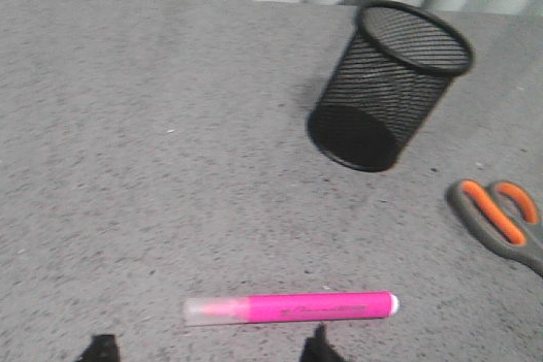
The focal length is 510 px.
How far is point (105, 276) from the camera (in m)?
0.285
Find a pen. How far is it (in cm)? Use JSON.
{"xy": [328, 304], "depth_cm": 29.5}
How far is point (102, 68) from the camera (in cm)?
40.5
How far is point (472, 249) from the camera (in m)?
0.372
